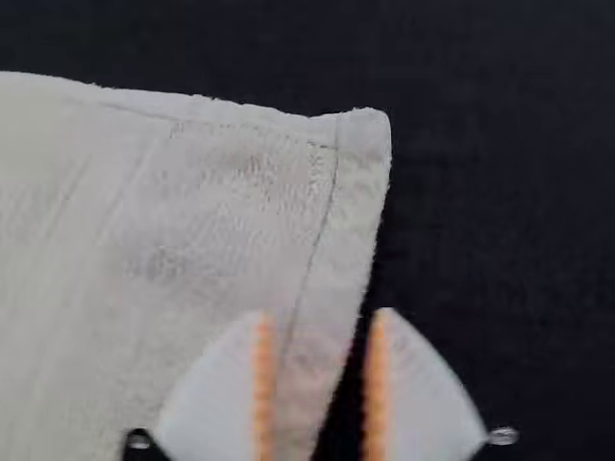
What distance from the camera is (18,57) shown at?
0.21m

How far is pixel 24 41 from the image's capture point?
21.4cm
